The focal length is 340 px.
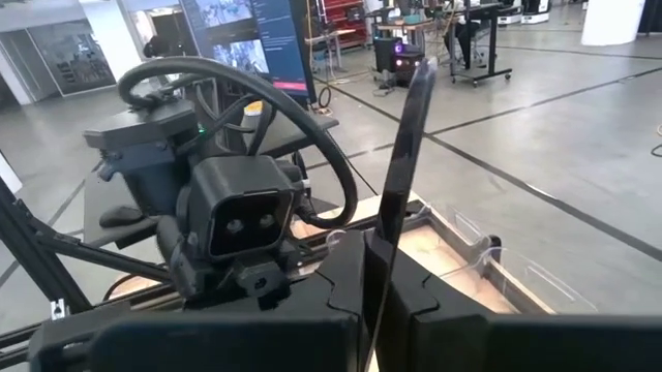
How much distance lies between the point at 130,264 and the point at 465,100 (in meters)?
4.361

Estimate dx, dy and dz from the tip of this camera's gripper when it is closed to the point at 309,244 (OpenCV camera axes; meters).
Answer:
(-0.060, 0.112, 0.656)

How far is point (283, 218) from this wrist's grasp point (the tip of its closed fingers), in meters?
0.094

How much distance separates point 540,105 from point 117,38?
5646 mm

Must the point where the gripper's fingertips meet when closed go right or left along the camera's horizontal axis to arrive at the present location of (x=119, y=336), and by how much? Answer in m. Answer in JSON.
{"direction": "left", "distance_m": 0.032}

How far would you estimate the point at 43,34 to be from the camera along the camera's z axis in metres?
4.765

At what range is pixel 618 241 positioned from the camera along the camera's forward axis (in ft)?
6.007

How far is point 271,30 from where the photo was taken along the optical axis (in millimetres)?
854

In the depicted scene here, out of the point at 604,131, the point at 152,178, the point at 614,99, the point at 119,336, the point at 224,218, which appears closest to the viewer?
the point at 119,336

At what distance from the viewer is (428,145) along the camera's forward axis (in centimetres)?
333.1

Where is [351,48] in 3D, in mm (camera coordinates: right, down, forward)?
(394, -2816, 6782)

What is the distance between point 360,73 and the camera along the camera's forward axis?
623.9 cm

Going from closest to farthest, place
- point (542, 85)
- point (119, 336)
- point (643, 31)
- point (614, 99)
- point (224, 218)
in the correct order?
point (119, 336), point (224, 218), point (614, 99), point (542, 85), point (643, 31)

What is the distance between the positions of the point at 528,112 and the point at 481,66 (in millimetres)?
1874

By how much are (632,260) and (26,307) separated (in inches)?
139.32

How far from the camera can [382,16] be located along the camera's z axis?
18.688 feet

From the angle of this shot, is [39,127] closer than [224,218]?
No

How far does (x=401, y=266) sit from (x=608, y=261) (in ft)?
7.192

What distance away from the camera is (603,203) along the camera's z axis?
212.6 cm

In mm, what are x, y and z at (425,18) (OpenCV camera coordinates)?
(1468, -2644, 5220)

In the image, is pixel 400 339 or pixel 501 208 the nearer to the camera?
pixel 400 339

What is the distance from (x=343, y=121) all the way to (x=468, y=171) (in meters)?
1.938

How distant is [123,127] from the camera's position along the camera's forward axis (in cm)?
19.3

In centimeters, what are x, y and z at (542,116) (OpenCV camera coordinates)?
(218.2, -73.4, 345.2)

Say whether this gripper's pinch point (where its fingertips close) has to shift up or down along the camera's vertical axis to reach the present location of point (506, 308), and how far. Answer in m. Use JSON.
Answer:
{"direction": "down", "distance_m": 0.183}

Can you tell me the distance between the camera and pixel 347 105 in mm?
4870

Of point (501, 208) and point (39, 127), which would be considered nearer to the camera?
point (501, 208)
